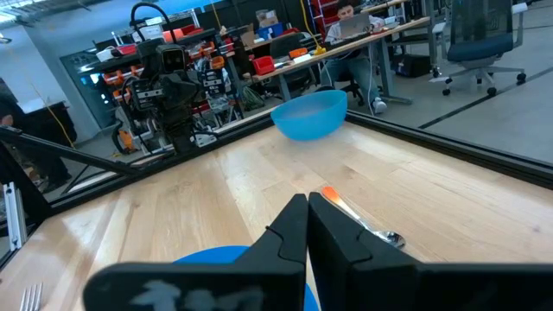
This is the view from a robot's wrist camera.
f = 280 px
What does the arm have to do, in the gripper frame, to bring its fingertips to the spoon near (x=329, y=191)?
Right 6.4 centimeters, down 13.7 centimeters, forward 26.9 centimeters

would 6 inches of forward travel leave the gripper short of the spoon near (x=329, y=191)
Yes

